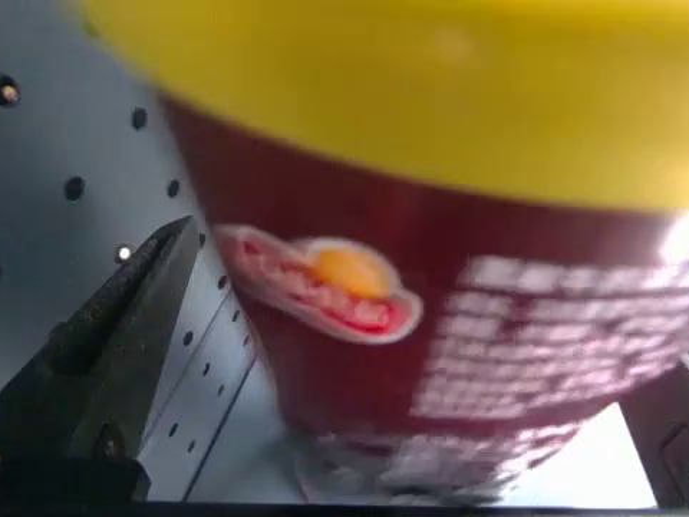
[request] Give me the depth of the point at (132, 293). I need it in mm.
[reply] 95mm
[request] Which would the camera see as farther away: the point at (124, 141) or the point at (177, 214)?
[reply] the point at (177, 214)
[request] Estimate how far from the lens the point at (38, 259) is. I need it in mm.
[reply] 97mm
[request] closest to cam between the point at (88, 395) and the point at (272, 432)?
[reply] the point at (88, 395)
